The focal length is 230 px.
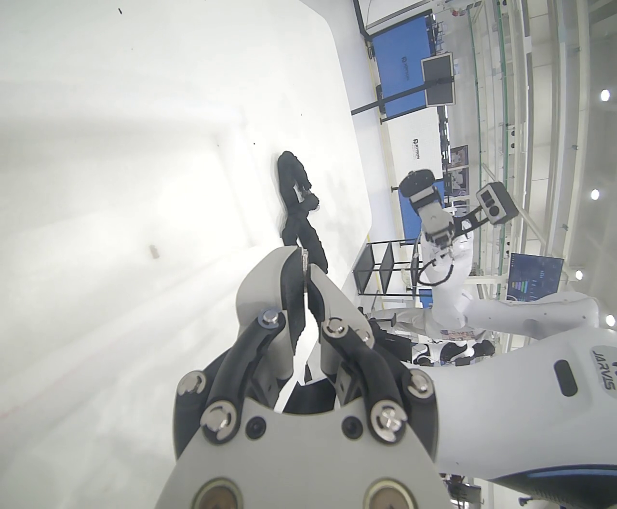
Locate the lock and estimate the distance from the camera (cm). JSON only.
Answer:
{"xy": [295, 193], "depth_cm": 37.2}

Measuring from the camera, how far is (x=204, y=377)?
75 mm

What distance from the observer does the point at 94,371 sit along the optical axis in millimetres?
156

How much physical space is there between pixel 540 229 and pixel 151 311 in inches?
253.43

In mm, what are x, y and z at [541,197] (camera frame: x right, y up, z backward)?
(4739, 1276, -4234)

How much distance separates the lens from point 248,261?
295 millimetres

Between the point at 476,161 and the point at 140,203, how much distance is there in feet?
20.30

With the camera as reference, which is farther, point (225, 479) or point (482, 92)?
point (482, 92)

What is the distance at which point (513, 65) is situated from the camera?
3696mm

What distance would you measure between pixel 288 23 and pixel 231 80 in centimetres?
26.2

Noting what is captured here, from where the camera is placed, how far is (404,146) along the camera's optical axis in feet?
13.87

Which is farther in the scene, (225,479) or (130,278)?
(130,278)

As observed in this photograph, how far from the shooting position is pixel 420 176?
39.4cm

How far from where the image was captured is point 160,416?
193 millimetres

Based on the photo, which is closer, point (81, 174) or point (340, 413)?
point (340, 413)

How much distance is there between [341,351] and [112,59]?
0.902 ft

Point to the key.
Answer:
(305,257)

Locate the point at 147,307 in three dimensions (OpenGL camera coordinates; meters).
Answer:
(-0.129, -0.038, -0.188)

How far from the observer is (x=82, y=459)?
0.14 metres
